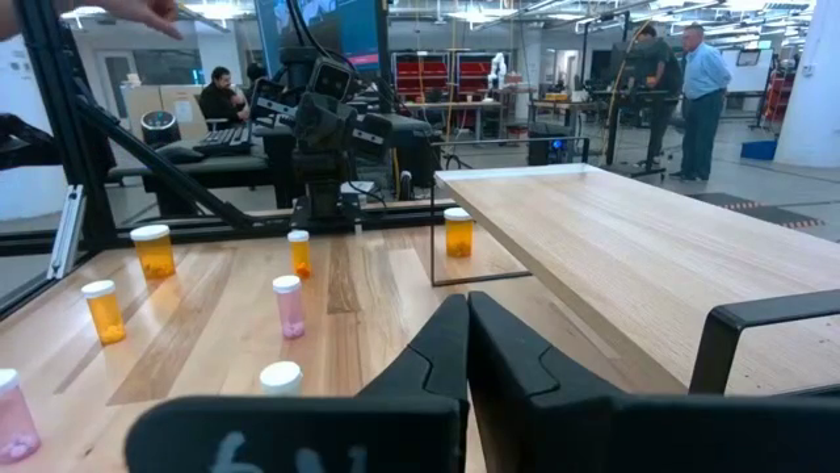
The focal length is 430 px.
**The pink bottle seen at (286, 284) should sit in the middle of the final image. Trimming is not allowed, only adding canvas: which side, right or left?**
Left.

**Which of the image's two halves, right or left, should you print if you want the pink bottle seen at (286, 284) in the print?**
Left.

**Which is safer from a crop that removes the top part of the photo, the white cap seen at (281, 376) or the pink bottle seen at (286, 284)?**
The white cap.

